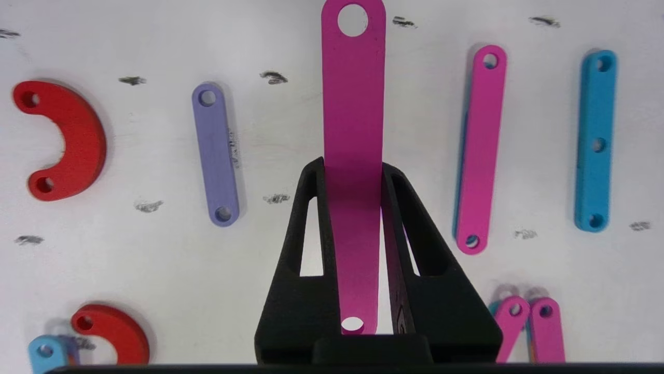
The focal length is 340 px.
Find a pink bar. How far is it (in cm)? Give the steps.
Pixel: (487, 87)
Endpoints: (469, 254), (492, 45)
Size in the image = sqrt((492 - 469)**2 + (254 - 45)**2) = 210 px
True size ~ 13.1 cm
Depth = focal length * true size / size in the image = 340 * 13.1 / 210 = 21.2 cm
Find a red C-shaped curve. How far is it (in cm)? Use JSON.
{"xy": [44, 99], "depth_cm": 19.5}
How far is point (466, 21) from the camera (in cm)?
21.0
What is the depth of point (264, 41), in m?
0.206
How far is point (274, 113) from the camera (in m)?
0.212
